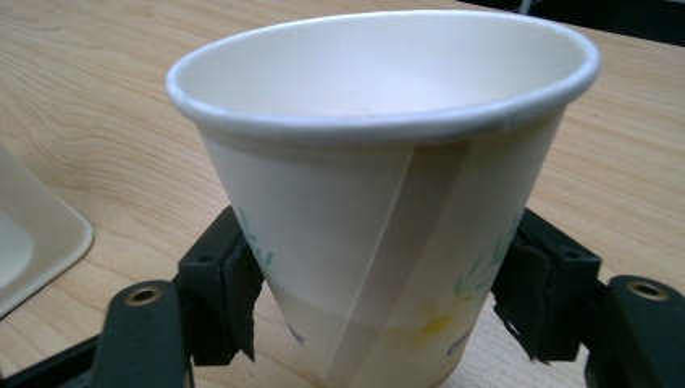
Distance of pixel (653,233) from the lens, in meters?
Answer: The depth is 0.159 meters.
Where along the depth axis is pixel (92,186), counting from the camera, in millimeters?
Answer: Its depth is about 180 millimeters.
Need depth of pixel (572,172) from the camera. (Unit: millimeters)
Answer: It's 185 millimeters away.
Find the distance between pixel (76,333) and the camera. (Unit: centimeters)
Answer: The camera is 13.0 centimeters from pixel (76,333).
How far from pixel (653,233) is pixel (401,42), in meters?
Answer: approx 0.156 meters
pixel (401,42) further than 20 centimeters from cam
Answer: no
